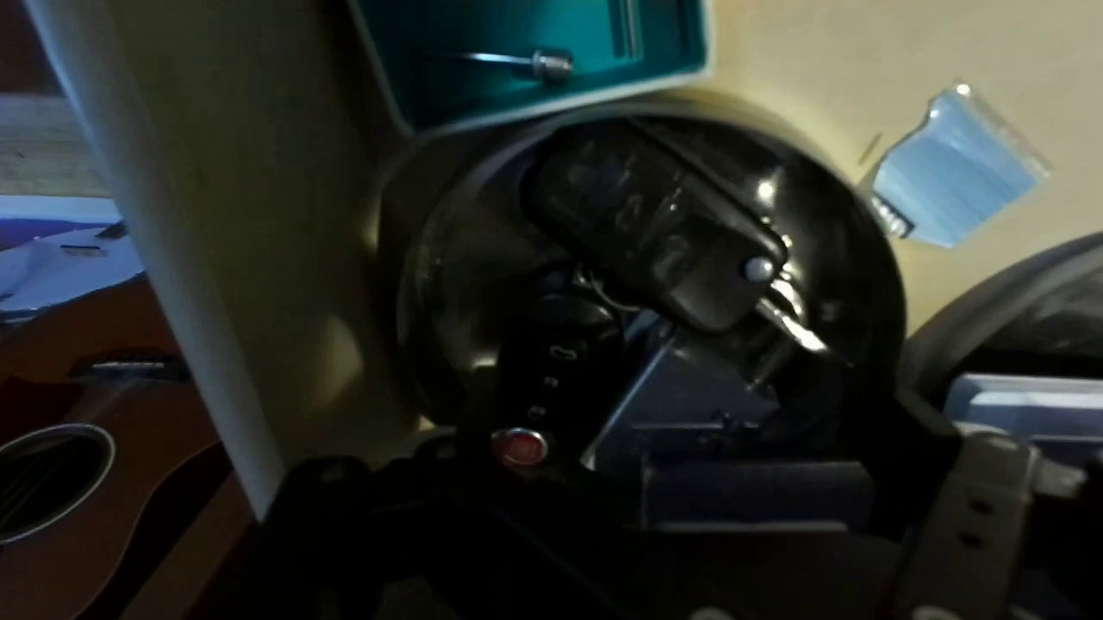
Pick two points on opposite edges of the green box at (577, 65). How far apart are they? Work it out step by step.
Real size: about 6.8 cm
Opposite edges: (383, 65), (703, 65)
Size in the image = 703 - 383 = 320 px
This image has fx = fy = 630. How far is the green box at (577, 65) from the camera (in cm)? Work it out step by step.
Depth = focal length * real size / size in the image = 630 * 6.8 / 320 = 13.4 cm
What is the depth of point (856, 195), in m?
0.145
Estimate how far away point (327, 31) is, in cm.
13.8
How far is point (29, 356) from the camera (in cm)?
63.8
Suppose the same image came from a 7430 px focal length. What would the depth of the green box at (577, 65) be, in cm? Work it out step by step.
Depth = focal length * real size / size in the image = 7430 * 6.8 / 320 = 157.9 cm
